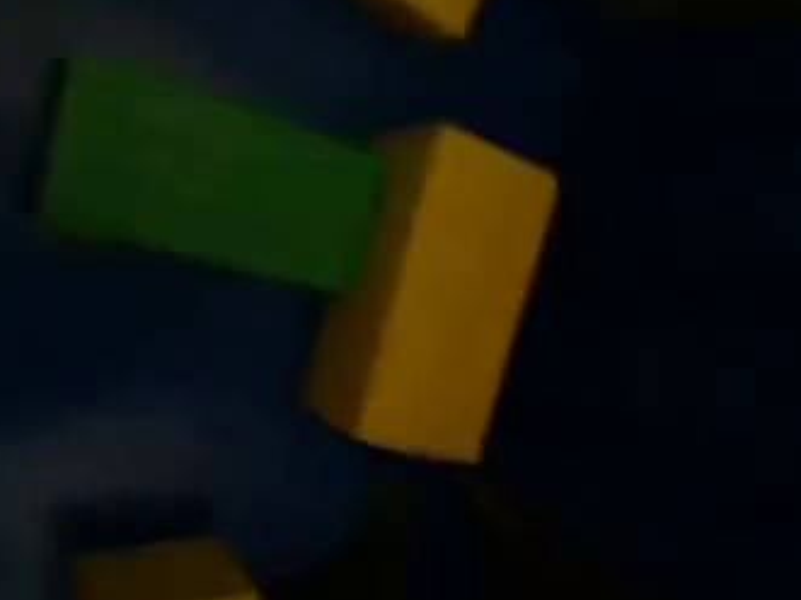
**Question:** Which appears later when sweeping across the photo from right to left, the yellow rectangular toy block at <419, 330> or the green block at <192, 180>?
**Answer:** the green block

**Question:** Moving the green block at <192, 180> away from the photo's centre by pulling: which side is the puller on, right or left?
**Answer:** left

